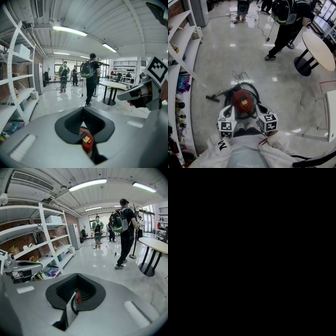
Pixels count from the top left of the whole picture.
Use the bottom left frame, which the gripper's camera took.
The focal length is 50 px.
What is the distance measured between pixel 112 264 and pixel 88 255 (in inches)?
39.29

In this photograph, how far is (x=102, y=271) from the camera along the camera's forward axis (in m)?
1.252

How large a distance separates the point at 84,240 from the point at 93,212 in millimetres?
3073

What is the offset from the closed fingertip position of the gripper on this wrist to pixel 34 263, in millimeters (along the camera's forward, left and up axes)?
(20, 160, 4)

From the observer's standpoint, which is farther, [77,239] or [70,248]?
[77,239]

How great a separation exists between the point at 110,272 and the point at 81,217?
5598mm

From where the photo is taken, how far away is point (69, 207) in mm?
2667

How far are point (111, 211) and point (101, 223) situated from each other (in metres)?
3.311

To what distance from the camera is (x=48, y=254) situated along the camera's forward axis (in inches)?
44.17

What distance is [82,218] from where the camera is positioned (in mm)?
4755

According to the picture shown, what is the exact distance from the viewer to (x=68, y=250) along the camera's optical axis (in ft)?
7.246

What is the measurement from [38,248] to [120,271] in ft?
7.998

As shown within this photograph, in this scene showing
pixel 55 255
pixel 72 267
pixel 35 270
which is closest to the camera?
pixel 35 270

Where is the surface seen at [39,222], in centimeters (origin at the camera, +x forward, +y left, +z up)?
(110.8, 145.2, 98.9)

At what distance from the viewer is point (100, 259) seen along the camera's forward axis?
173.2cm

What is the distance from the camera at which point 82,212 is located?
13.783 feet

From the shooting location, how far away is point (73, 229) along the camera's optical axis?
2.470 metres

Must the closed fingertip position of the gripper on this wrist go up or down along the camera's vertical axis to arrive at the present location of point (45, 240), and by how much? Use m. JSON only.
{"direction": "up", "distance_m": 0.464}

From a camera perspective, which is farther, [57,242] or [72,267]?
[57,242]

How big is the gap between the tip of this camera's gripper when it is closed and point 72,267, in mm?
1557

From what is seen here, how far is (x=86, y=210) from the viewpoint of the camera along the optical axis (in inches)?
118.92

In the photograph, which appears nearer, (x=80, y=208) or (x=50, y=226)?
(x=50, y=226)

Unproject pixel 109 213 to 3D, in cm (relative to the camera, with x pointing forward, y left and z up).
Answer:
(396.0, -259.8, 379.1)

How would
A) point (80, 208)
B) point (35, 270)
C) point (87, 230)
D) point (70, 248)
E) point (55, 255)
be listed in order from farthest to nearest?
point (87, 230)
point (80, 208)
point (70, 248)
point (55, 255)
point (35, 270)

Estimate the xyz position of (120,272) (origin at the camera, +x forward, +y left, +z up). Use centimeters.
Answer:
(106.9, -91.9, -51.5)

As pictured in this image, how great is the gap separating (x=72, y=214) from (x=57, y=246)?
10.455ft

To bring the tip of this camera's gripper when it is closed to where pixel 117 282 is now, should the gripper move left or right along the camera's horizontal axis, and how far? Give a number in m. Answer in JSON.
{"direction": "right", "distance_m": 0.728}
